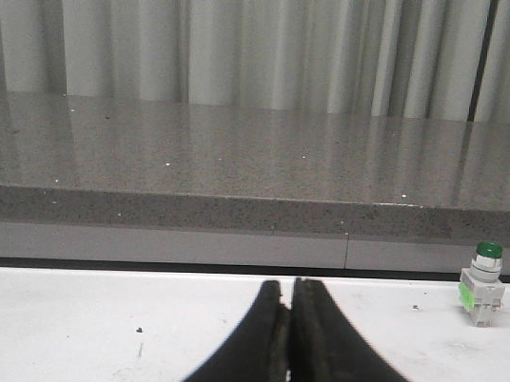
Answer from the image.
**Question:** Looking at this photo, what's the depth of the green-capped push button, in centimetres? Roughly is fine. Say it as you would aloud.
**Answer:** forty-six centimetres

**Question:** I'm about to grab the green-capped push button. How wide is it, in centimetres? Roughly is fine. Say it as you would aloud.
**Answer:** four centimetres

**Question:** Along its longest axis, how long is the green-capped push button, in centimetres? Roughly is fine. Say it as you would aloud.
**Answer:** eight centimetres

